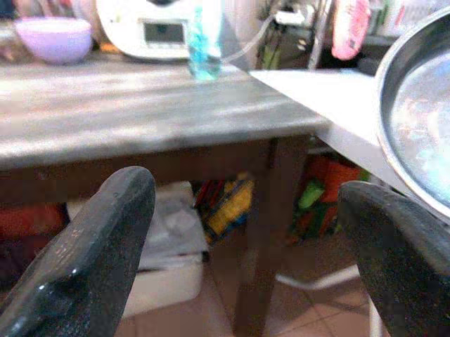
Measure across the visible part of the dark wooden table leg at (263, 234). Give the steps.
Physical span ≈ 7.9 cm
Endpoints: (246, 230), (284, 239)
Apparent span = √((284 − 246)² + (239 − 230)²) = 39 px
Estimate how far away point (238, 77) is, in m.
0.594
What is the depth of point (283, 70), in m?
0.697
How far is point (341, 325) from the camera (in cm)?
88.5
